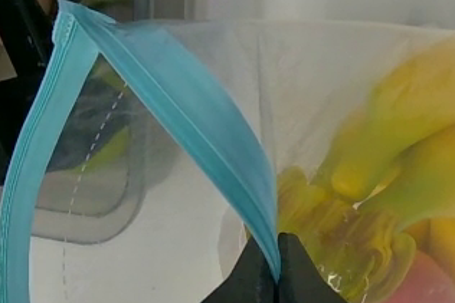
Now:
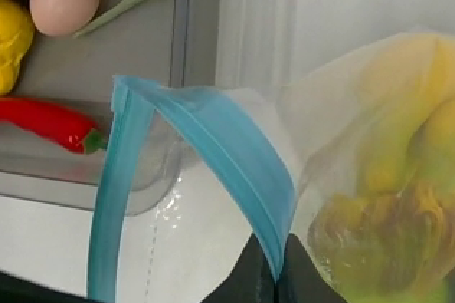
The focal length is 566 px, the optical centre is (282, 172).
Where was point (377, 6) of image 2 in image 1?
[354, 9]
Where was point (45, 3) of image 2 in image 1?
out of view
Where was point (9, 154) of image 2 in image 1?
out of view
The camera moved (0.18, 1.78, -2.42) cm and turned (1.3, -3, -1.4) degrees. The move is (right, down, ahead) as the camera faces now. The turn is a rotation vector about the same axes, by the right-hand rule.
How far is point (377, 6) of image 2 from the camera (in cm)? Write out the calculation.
In image 1: (354, 9)
Lens distortion: small
Corrected for the turn = (354, 9) rotated by (-1.3, 3, 1.4) degrees = (388, 24)
Shift in y = 24 - 6 = 18 px
Pixels from centre = 24 - 172 = -148 px
Depth = (focal length * move down - pixels from centre * move ahead) / shift = (566 * 1.78 - (-148) * (-2.42)) / 18 = (1007.48 - 358.16) / 18 = 649.32 / 18 = 36.1 cm
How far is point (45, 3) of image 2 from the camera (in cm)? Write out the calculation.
In image 1: out of view, so can't triangulate
Depth by eye: about 40.8 cm
